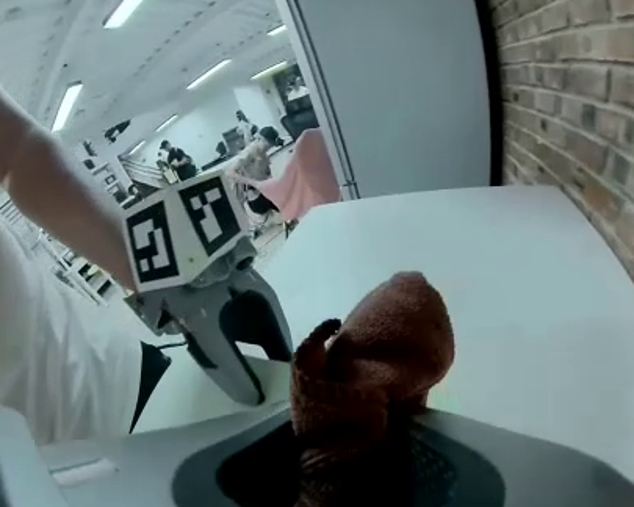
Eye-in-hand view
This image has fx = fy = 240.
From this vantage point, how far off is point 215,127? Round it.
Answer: 4.68m
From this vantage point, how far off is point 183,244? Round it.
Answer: 0.15m
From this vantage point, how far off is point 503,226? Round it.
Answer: 0.33m
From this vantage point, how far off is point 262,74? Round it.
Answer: 3.92m
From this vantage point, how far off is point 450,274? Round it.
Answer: 0.30m
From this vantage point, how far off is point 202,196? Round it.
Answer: 0.17m
